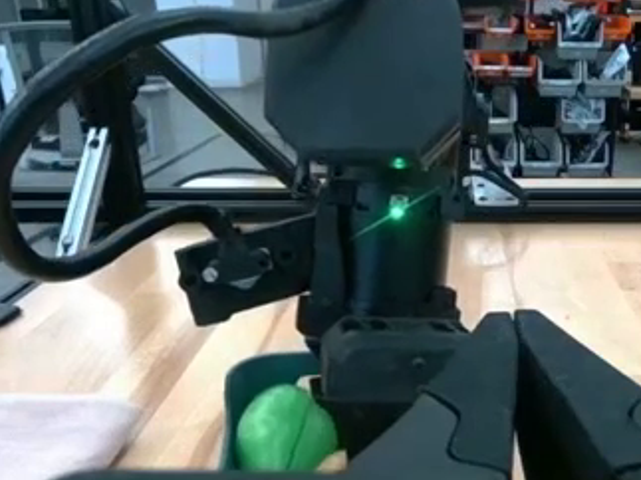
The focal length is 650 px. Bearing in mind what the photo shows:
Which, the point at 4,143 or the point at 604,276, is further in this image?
the point at 604,276

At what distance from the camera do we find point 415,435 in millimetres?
64

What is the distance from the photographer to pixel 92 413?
1.259ft

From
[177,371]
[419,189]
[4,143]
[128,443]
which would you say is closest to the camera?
[4,143]

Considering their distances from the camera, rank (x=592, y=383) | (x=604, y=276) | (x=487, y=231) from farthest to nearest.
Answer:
1. (x=487, y=231)
2. (x=604, y=276)
3. (x=592, y=383)

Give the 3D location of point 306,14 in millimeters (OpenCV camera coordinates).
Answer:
(-3, -64, 186)

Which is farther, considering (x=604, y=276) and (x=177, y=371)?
(x=604, y=276)

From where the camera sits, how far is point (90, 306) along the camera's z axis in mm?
567

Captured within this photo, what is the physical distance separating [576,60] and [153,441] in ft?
6.264

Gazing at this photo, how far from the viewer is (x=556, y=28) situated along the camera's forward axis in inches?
75.14

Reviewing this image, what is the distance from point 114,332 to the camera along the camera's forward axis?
0.521 metres

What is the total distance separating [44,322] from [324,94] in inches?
16.72

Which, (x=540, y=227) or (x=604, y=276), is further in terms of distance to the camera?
(x=540, y=227)

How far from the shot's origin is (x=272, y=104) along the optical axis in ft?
0.640

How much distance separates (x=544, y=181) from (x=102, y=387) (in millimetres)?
558

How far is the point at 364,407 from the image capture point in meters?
0.199

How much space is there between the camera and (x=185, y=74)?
2.304 ft

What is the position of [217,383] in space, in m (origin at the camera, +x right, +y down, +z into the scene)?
(-0.064, 0.093, 0.442)

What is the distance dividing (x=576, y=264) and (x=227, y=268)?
409 mm

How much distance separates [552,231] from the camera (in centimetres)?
64.6

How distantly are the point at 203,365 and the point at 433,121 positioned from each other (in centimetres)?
31.8

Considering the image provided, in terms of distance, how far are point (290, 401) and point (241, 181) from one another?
53.4 cm

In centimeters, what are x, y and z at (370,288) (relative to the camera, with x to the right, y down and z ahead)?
(2.1, 1.9, 25.9)
